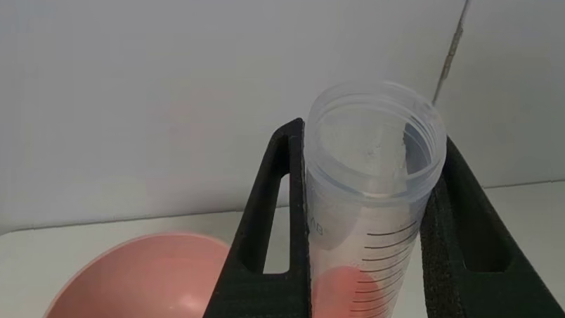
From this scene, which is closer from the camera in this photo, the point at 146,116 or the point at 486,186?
the point at 146,116

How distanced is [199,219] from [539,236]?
32.5cm

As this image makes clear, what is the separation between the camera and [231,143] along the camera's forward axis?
36.7 centimetres

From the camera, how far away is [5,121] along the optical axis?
12.78 inches

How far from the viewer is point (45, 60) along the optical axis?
0.29 m

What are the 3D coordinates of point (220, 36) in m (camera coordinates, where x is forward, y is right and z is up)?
(0.289, -0.039, 0.078)

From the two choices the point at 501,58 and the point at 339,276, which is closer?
the point at 339,276

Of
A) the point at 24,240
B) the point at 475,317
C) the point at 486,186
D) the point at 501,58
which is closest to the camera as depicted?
the point at 475,317

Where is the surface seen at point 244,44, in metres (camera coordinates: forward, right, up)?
(0.296, -0.024, 0.074)

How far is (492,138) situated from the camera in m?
0.40

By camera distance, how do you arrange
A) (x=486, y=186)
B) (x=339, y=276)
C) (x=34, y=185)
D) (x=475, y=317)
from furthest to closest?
1. (x=486, y=186)
2. (x=34, y=185)
3. (x=339, y=276)
4. (x=475, y=317)

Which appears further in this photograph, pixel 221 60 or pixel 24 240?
pixel 24 240

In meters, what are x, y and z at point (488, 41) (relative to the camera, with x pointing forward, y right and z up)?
(0.313, 0.149, 0.085)

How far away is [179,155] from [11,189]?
13.7 centimetres

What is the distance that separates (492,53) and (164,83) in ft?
0.78

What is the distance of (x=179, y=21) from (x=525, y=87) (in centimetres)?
27.1

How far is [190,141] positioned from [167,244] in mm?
79

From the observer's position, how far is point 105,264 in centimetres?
33.0

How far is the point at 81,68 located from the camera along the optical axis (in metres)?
0.30

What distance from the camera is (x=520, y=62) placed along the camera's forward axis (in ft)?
1.09

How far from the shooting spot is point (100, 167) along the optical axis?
0.37 meters

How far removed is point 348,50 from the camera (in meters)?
0.31

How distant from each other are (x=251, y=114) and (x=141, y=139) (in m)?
0.09
